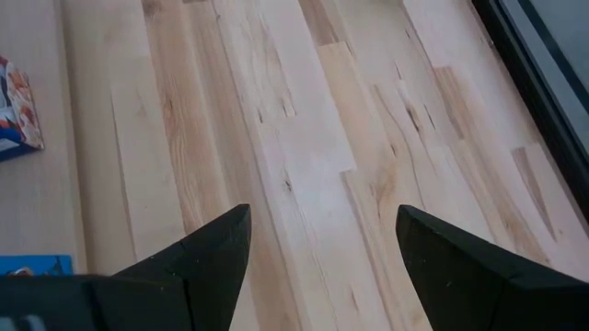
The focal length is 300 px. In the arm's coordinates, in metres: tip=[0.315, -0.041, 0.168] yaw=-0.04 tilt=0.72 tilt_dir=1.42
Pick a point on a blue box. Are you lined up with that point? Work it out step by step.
Blue box: pixel (17, 109)
Going straight down, the gripper lands at: (291, 253)
Error right in the picture ≈ -0.208 m
Error up in the picture ≈ 0.093 m
Picture right, in the arm's axes = (cos(yaw), sin(yaw)) = (cos(-0.04), sin(-0.04)) = (0.999, -0.040)
Picture up, in the arm's axes = (-sin(yaw), cos(yaw)) = (0.040, 0.999)
Move = error right · picture right + error up · picture up = -0.208 · (0.999, -0.040) + 0.093 · (0.040, 0.999) = (-0.204, 0.101) m
New position = tip + move = (0.315, -0.041) + (-0.204, 0.101) = (0.111, 0.060) m
Length of the move = √((-0.204)² + 0.101²) = 0.228 m
Lined up (within 0.02 m)? 0.228 ≥ 0.02, so no
